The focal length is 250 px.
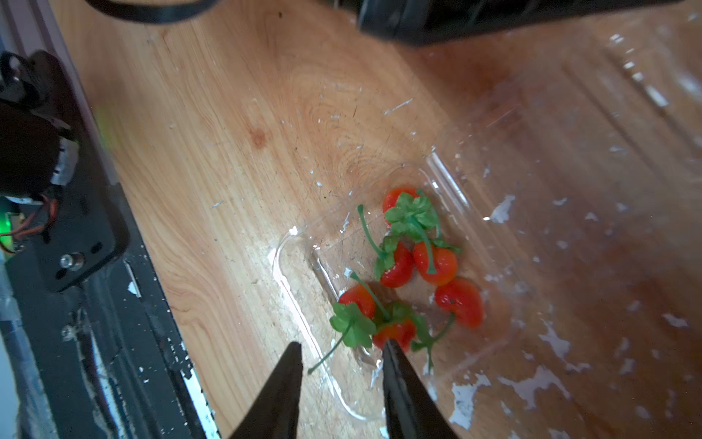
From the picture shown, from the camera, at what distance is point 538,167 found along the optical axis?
0.15 metres

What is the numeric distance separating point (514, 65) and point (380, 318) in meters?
0.18

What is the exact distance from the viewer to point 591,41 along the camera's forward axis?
0.519 ft

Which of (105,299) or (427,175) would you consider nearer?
(427,175)

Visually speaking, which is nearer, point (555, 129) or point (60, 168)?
point (555, 129)

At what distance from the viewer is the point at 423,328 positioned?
0.15 metres

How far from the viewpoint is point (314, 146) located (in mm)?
177

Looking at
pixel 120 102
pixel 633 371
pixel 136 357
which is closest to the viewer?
pixel 633 371

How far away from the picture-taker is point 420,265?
0.14 metres

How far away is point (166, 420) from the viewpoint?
0.556ft

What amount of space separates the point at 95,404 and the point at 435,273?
0.25 m

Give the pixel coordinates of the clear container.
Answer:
(289, 266)

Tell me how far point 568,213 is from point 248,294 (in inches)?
8.25

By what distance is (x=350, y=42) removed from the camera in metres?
0.18

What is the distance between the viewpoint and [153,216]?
0.19 metres

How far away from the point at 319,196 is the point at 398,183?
0.180 feet

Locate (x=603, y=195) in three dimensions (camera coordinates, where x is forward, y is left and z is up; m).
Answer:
(0.146, -0.154, 0.011)

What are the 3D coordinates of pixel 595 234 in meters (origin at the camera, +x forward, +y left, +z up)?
(0.144, -0.147, -0.010)
